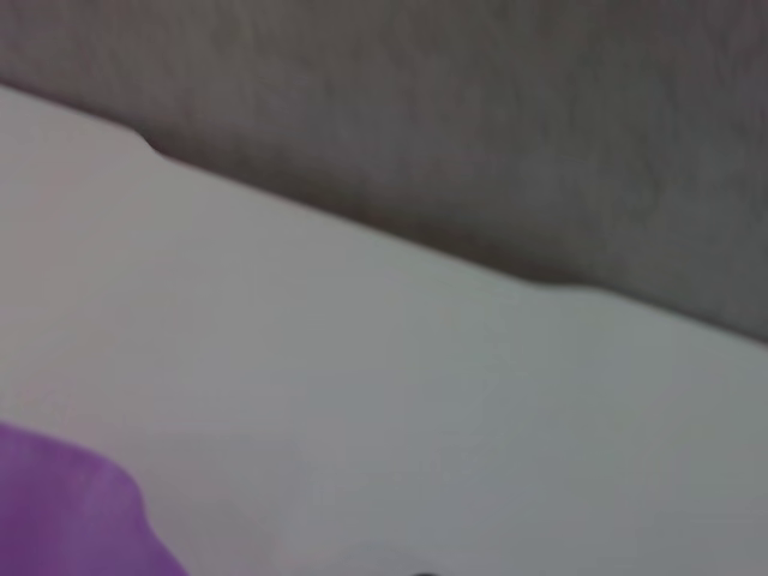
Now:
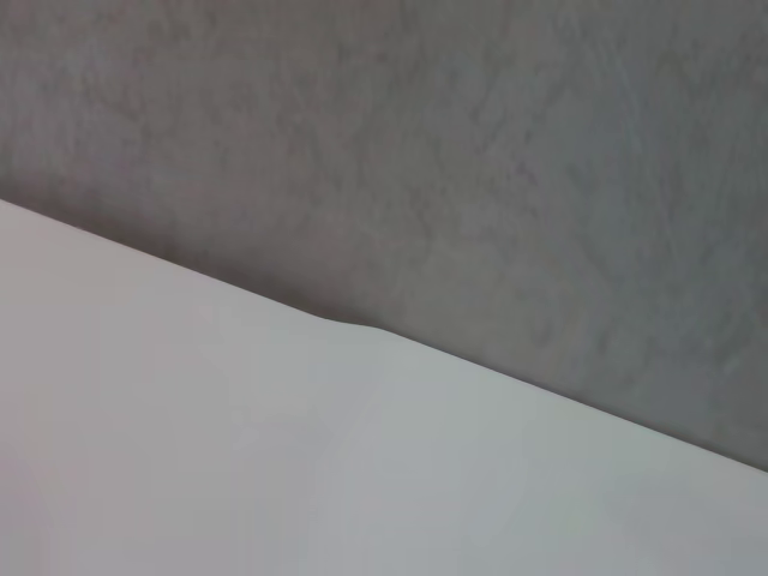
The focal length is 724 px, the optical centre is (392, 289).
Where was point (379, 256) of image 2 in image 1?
[595, 211]
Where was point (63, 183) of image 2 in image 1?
[248, 143]
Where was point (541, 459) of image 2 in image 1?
out of view
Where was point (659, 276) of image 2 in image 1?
out of view
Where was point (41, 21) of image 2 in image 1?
out of view
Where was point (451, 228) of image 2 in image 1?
[686, 181]
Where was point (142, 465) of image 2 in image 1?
[397, 537]
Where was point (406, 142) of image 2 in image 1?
[631, 84]
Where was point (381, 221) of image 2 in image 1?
[597, 174]
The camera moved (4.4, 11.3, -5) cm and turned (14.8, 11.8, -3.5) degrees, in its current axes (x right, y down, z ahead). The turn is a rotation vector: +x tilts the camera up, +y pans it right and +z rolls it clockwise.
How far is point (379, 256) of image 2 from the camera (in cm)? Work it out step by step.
In image 1: (595, 211)
Lens distortion: small
With the camera's turn undone = (595, 211) rotated by (-14.8, -11.8, 3.5) degrees = (440, 407)
Parallax in y = 407 − 256 = 151 px
Pixels from centre = 407 − 289 = 118 px
Depth = (focal length × move down − pixels from centre × move ahead) / parallax = (724 × 11.3 − 118 × (-5)) / 151 = (8181.2 − (-590)) / 151 = 8771.2 / 151 = 58.1 cm
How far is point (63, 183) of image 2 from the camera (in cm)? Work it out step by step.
In image 1: (248, 143)
Lens distortion: small
With the camera's turn undone = (248, 143) rotated by (-14.8, -11.8, 3.5) degrees = (92, 316)
Parallax in y = 316 − 183 = 133 px
Pixels from centre = 316 − 289 = 27 px
Depth = (focal length × move down − pixels from centre × move ahead) / parallax = (724 × 11.3 − 27 × (-5)) / 133 = (8181.2 − (-135)) / 133 = 8316.2 / 133 = 62.5 cm
